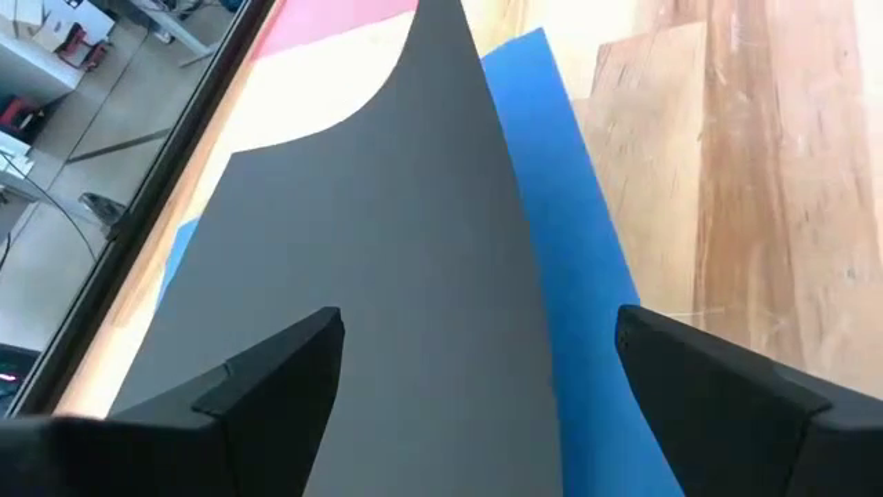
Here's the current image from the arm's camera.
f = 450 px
How much space is there between your fingertips and the raised grey paper at pixel (400, 262)?

About 106 mm.

